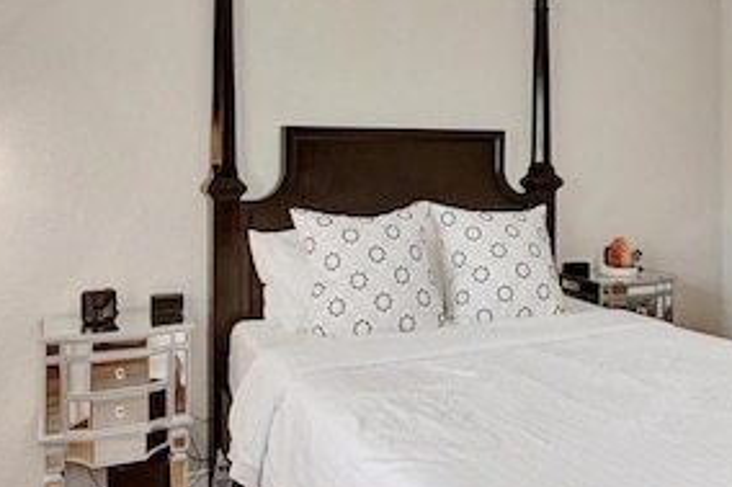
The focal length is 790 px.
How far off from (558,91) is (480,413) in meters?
2.29

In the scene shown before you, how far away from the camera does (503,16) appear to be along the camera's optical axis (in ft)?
11.8

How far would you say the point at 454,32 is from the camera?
11.5ft

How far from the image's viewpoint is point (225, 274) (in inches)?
122

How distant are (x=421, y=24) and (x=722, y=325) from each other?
2.46 meters

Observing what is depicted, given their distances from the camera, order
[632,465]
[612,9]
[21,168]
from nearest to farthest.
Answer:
[632,465] → [21,168] → [612,9]

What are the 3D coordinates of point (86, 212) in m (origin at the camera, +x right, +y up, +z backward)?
(-1.02, 0.13, -3.00)

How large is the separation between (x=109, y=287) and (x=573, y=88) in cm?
233

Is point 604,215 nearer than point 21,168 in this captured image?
No

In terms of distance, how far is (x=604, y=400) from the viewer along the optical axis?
2.01m

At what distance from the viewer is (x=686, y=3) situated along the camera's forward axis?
13.4 feet

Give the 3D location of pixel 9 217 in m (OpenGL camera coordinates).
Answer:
(-1.24, 0.10, -2.90)

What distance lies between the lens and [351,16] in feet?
10.8

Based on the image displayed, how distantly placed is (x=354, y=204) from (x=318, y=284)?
617 mm

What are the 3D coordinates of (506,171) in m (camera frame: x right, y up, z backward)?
(0.67, 0.35, -3.67)

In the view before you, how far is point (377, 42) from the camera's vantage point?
3.36 m

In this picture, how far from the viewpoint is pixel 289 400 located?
7.24 ft

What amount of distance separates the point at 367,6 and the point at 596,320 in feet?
5.34

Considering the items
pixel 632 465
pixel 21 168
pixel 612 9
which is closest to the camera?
pixel 632 465

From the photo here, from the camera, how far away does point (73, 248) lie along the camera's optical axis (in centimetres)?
299

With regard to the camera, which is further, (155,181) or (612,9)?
(612,9)

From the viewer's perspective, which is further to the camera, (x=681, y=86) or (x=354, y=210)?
(x=681, y=86)

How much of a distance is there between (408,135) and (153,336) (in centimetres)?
134
